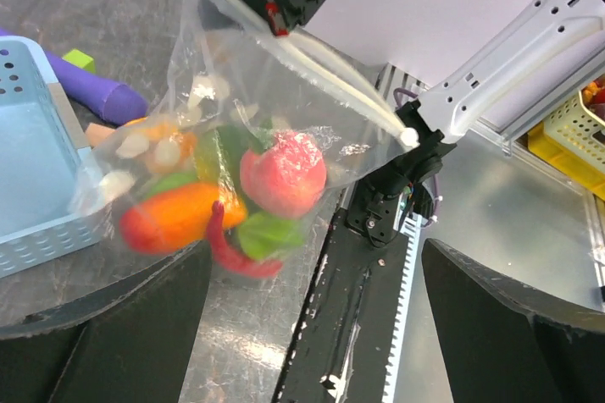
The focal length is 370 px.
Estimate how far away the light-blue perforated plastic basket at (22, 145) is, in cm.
35.2
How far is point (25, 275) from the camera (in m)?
0.33
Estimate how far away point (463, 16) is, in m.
0.63
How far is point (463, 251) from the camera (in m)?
0.56
